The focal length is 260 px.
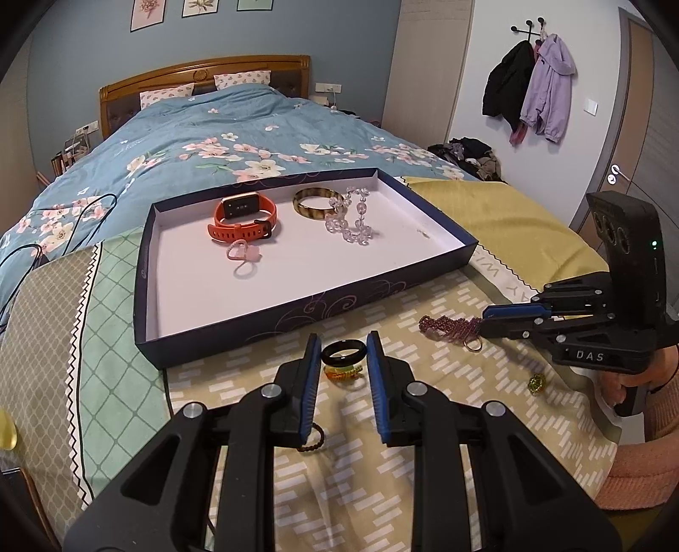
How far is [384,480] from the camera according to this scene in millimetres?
108

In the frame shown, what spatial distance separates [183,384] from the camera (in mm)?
132

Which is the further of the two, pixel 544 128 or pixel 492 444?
pixel 544 128

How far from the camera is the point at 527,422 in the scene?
131 mm

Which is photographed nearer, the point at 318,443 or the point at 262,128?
the point at 318,443

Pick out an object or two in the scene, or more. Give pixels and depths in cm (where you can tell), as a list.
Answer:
- amber bangle (318,203)
- green stone (537,384): 14.8 cm
- black ring (344,352)
- crystal bracelet (350,220)
- floral cover (221,139): 69.3 cm
- navy tray (297,316): 16.6 cm

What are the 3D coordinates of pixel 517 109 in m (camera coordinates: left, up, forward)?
(-1.055, 0.989, 1.075)

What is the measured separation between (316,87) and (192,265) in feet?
7.865

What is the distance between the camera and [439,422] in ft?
0.205

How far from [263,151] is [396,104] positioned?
209.5cm

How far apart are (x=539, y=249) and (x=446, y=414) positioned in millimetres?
377

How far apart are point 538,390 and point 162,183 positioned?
0.647 meters

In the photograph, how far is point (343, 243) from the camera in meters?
0.255

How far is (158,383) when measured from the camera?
0.126 m

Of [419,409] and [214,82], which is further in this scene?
[214,82]

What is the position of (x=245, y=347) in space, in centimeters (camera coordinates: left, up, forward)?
(6.5, -4.9, 16.1)

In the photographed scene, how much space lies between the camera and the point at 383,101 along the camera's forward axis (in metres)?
2.277

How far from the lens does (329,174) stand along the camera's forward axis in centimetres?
32.1
